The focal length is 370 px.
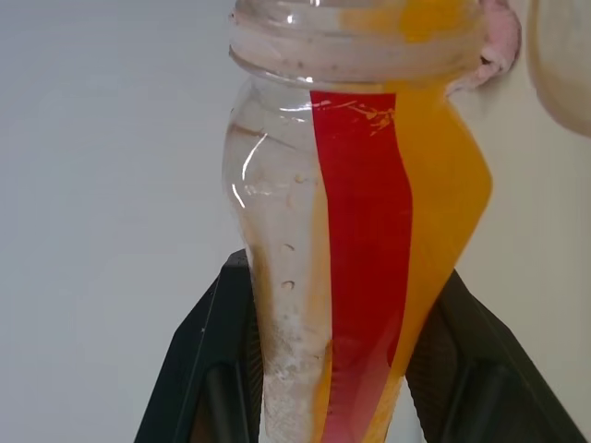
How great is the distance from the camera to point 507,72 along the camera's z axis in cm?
37.8

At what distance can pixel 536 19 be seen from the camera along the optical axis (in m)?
0.356

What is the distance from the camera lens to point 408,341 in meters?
0.069

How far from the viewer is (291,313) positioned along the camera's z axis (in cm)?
6.8

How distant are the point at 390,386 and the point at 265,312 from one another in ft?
0.108

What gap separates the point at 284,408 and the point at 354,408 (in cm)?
1.5

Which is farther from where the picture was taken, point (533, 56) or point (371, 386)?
point (533, 56)

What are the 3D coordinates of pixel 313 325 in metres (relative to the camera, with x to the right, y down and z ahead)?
(0.003, 0.019, 0.067)

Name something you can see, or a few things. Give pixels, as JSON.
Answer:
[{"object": "bottle", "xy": [360, 230]}]

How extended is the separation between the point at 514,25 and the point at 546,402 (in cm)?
43.3

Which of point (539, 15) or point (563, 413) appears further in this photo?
point (539, 15)

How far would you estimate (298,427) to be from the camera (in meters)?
0.084

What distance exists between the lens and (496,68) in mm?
384

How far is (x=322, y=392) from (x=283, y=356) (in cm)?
1.3

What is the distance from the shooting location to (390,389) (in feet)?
0.262

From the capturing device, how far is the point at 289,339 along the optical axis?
69 millimetres

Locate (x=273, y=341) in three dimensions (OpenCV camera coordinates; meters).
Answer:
(-0.005, 0.024, 0.070)
